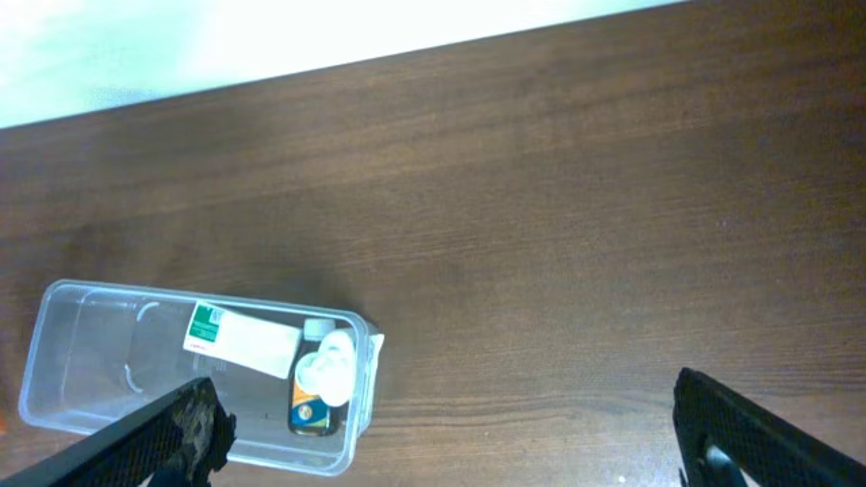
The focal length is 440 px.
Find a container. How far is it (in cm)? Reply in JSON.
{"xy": [110, 359], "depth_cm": 50.0}
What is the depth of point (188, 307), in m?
0.500
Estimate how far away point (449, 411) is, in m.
0.442
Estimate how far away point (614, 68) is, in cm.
48.4
